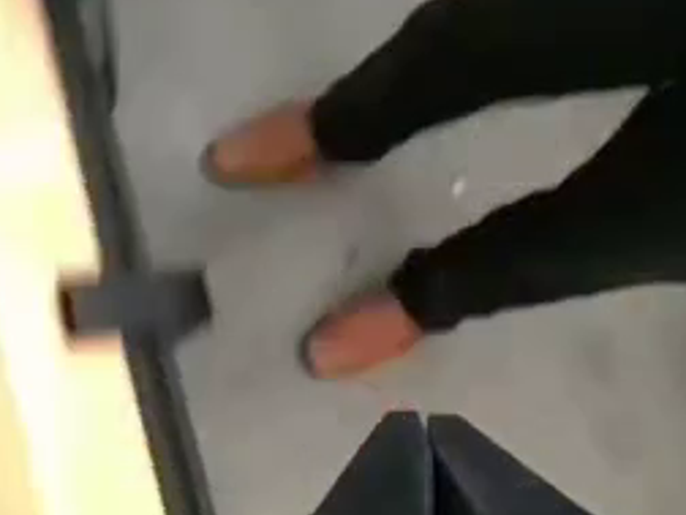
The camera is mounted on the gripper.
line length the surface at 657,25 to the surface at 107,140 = 0.48 m
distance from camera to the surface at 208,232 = 1.28 m
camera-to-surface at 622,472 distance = 1.64 m
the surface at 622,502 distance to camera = 1.62 m
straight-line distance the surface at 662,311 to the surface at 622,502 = 0.43 m
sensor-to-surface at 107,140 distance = 0.37 m
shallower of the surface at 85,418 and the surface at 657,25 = the surface at 85,418
